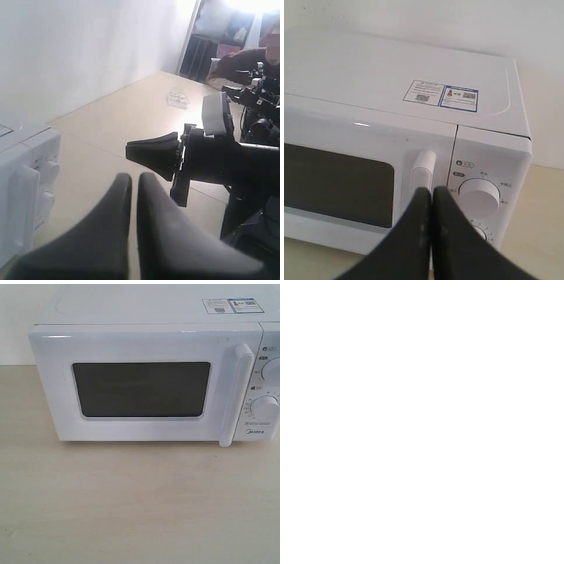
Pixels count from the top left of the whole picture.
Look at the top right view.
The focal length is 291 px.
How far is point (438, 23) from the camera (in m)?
0.552
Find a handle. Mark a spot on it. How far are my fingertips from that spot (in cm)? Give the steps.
Where the fingertips would meet: at (432, 207), depth ~ 12.0 cm
Handle: at (422, 171), depth ~ 28.8 cm
Ahead = object depth - fingertip depth = 28.8 - 12.0 = 16.8 cm
Right of the fingertips ~ -1.0 cm
Down from the fingertips ~ 0.9 cm
Straight-line distance = sqrt(ahead**2 + right**2 + down**2) = sqrt(16.8**2 + (-1.0)**2 + 0.9**2) = 16.9 cm
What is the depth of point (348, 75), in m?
0.402
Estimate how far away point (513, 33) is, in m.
0.537
